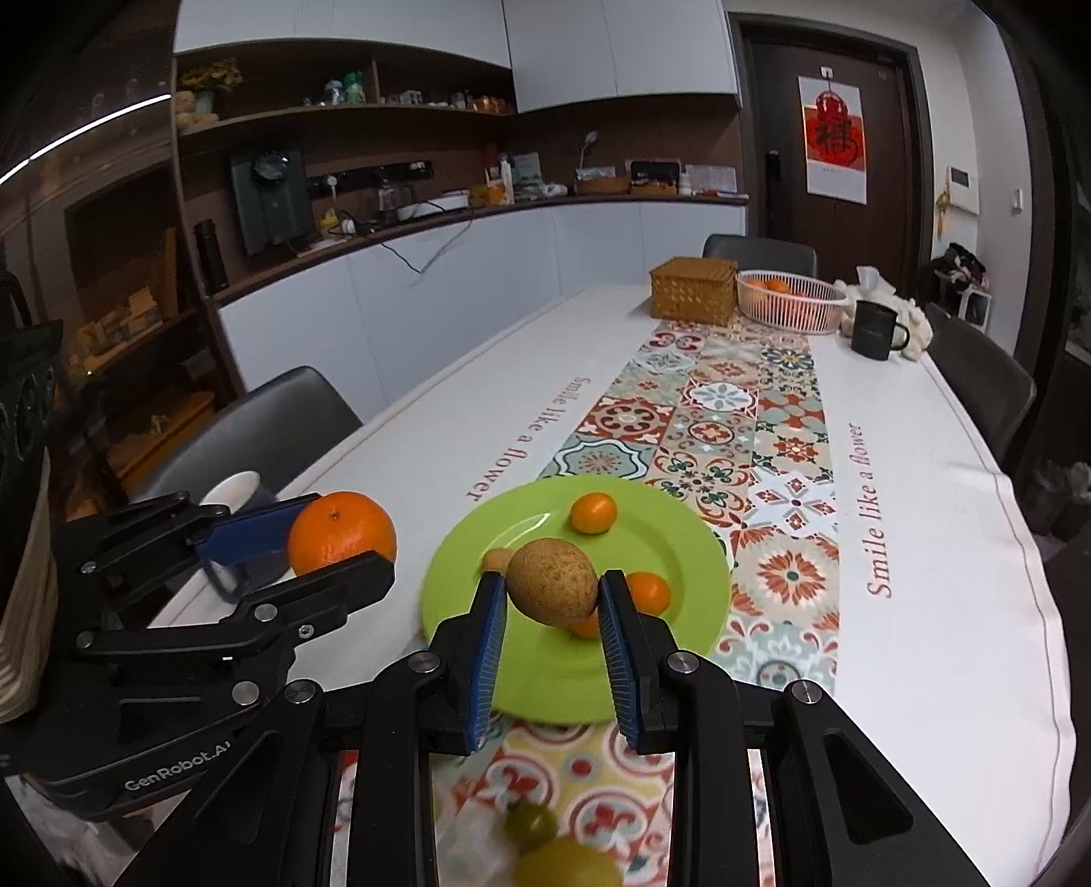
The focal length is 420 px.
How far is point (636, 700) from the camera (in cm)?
7.0
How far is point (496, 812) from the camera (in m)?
0.17
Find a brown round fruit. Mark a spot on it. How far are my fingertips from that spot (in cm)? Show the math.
Where the fingertips would meet: at (555, 585), depth ≈ 12.9 cm
Brown round fruit: at (554, 580), depth ≈ 10.7 cm
Forward = object depth − fingertip depth = 10.7 − 12.9 = -2.2 cm
Right of the fingertips ≈ 0.0 cm
Down from the fingertips ≈ -0.7 cm
Straight-line distance = √(forward² + right² + down²) = √((-2.2)² + 0.0² + (-0.7)²) = 2.3 cm
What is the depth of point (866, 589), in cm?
25.1
